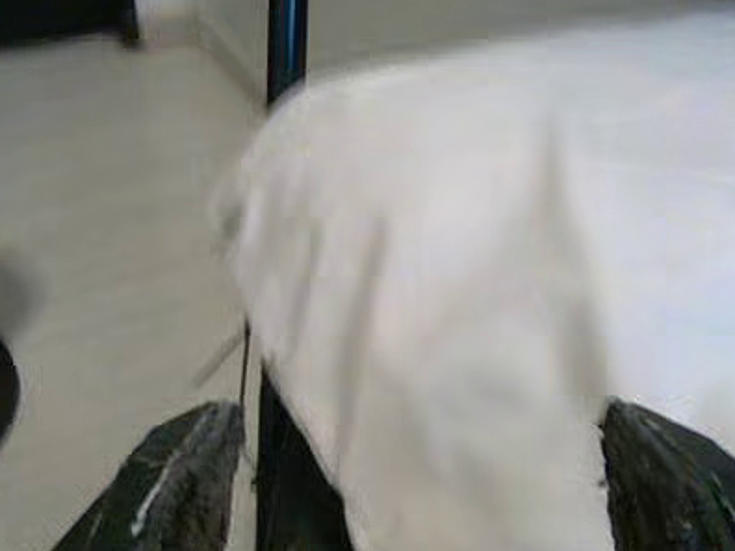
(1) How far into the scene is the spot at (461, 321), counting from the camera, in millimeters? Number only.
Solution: 231
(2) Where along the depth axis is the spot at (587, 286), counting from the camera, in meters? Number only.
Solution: 0.214
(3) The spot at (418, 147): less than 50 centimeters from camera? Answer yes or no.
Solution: Yes.
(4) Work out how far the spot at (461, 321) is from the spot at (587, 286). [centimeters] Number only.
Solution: 3.8
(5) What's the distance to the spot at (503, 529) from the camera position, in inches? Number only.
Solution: 7.8
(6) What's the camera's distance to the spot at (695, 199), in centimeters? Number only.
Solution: 23.8
